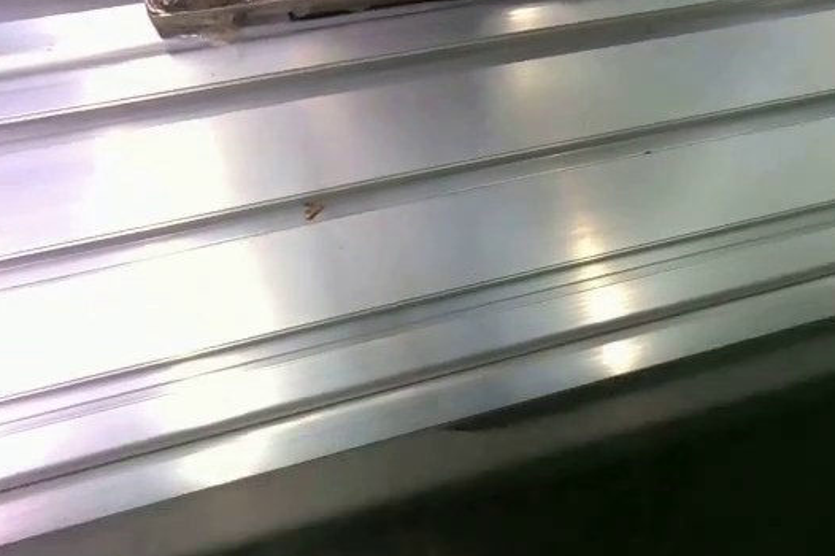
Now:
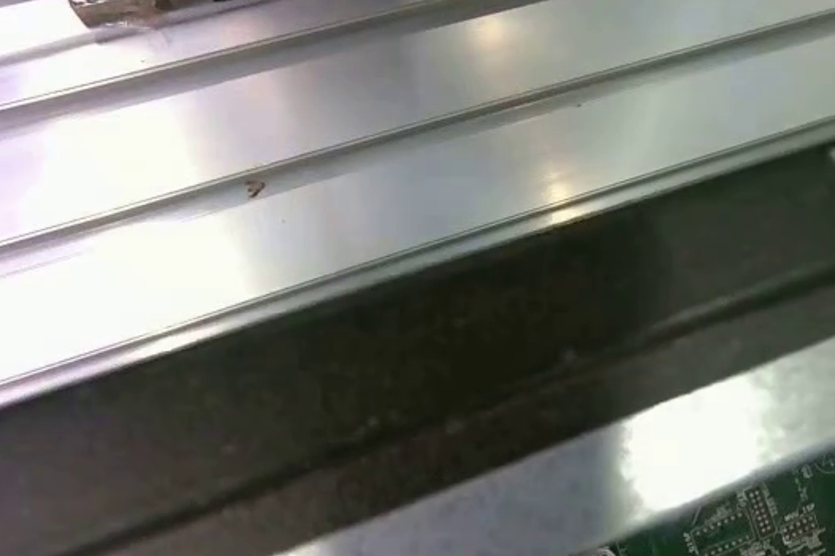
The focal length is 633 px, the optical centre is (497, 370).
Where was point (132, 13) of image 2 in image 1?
[208, 26]
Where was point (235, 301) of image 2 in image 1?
[282, 325]
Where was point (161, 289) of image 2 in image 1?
[207, 307]
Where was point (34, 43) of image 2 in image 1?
[106, 50]
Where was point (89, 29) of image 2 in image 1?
[163, 39]
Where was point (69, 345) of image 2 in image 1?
[107, 357]
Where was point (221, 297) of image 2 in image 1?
[268, 320]
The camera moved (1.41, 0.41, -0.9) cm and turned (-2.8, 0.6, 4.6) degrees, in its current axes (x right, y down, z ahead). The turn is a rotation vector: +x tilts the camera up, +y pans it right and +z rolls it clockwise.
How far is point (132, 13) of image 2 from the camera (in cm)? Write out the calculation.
Match in image 1: (208, 26)
Lens distortion: small
Without the rotation = (208, 26) rotated by (2.8, -0.6, -4.6) degrees = (163, 9)
Parallax in x = 163 - 132 = 31 px
Pixels from centre = 163 - 497 = -334 px
Depth = (focal length * move right - pixels from centre * move ahead) / parallax = (633 * 1.41 - (-334) * (-0.9)) / 31 = (892.53 - 300.6) / 31 = 591.93 / 31 = 19.1 cm
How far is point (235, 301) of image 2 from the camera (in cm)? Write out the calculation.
Match in image 1: (282, 325)
Lens distortion: small
Without the rotation = (282, 325) rotated by (2.8, -0.6, -4.6) degrees = (270, 311)
Parallax in x = 270 - 235 = 35 px
Pixels from centre = 270 - 497 = -227 px
Depth = (focal length * move right - pixels from centre * move ahead) / parallax = (633 * 1.41 - (-227) * (-0.9)) / 35 = (892.53 - 204.3) / 35 = 688.23 / 35 = 19.7 cm
